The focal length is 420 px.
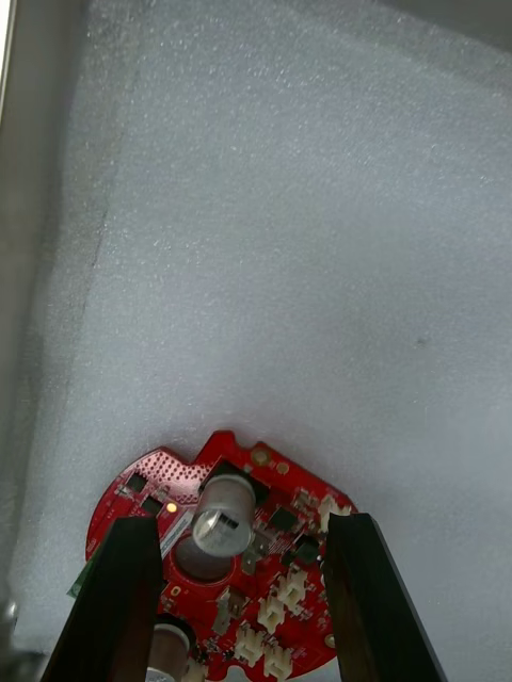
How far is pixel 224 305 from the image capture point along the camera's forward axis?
116 mm

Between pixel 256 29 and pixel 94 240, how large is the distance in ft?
0.21

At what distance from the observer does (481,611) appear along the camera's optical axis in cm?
15.2

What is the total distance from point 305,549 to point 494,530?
0.07 m

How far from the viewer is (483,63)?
0.10 metres

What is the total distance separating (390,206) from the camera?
0.11 m

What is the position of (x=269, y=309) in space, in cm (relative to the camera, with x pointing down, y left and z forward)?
(-0.6, -0.7, 11.7)

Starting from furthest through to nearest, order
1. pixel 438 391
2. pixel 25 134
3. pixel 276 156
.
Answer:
pixel 438 391, pixel 276 156, pixel 25 134

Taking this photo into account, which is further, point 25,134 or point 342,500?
point 342,500

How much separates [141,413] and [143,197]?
2.42 inches

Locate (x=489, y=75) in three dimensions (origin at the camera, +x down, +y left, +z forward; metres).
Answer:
(-0.063, -0.060, 0.102)

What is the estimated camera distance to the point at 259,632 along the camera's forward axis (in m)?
0.13

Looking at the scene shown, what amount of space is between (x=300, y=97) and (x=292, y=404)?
0.08 m

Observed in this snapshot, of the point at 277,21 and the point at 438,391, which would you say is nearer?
the point at 277,21

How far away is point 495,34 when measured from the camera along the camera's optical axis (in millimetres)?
97

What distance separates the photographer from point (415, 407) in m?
0.13

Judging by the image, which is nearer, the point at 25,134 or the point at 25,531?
the point at 25,134

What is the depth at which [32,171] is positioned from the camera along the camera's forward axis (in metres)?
0.09

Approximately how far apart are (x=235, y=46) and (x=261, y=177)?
1.20 inches

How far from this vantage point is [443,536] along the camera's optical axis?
14.2 centimetres

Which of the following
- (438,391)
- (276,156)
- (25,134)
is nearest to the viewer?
(25,134)

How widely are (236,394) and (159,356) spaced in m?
0.03

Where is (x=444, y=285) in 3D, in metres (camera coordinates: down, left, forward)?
(-0.013, -0.055, 0.117)
